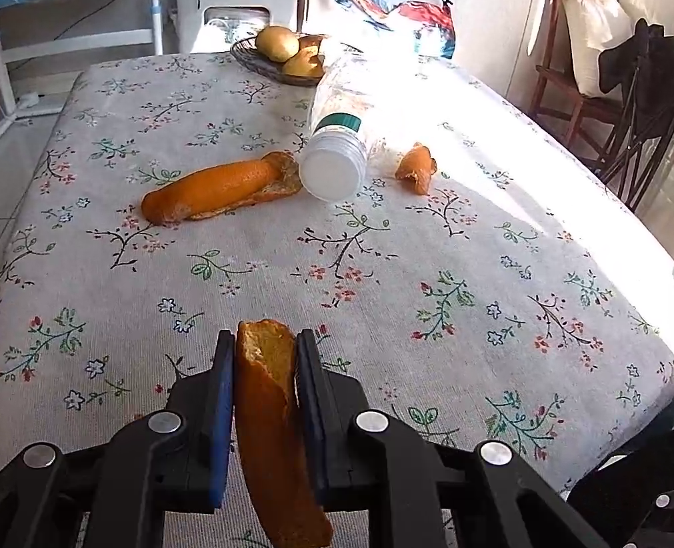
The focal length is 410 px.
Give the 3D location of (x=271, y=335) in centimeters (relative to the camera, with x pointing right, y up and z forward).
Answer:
(-1.9, -1.8, 11.8)

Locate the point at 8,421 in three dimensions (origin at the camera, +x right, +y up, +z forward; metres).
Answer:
(-0.130, -0.066, 0.121)

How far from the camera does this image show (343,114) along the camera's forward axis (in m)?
0.252

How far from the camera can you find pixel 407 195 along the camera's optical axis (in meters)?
0.279

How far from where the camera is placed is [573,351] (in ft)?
0.666

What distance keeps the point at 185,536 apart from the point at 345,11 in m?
1.244

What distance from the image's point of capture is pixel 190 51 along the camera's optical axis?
41.32 inches

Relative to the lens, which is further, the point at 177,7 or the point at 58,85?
the point at 58,85

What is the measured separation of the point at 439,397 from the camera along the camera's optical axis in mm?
175

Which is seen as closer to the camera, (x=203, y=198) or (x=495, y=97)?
(x=203, y=198)

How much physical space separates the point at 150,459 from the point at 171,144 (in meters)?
0.269

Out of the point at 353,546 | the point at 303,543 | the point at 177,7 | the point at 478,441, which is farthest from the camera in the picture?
the point at 177,7

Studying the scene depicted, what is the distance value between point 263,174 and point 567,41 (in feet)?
5.045

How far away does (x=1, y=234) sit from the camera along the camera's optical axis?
716 millimetres

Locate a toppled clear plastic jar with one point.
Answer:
[334,163]

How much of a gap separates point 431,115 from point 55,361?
0.378m

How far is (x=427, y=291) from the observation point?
22.1cm

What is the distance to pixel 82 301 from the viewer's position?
172 millimetres
